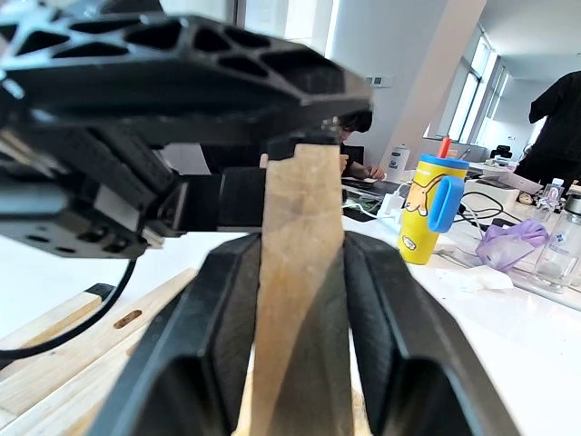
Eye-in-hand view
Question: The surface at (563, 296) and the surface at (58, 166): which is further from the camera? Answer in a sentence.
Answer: Out of the surface at (563, 296) and the surface at (58, 166), the one further from the camera is the surface at (563, 296).

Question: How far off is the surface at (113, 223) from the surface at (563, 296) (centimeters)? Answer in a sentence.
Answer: The 3D distance between the surface at (563, 296) and the surface at (113, 223) comes to 71.1 centimetres.

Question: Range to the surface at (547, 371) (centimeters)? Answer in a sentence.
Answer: Along the camera's viewing axis, the surface at (547, 371) is 32.2 centimetres out.

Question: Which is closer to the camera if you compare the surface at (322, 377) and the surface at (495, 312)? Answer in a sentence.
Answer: Of the surface at (322, 377) and the surface at (495, 312), the one in front from the camera's view is the surface at (322, 377).

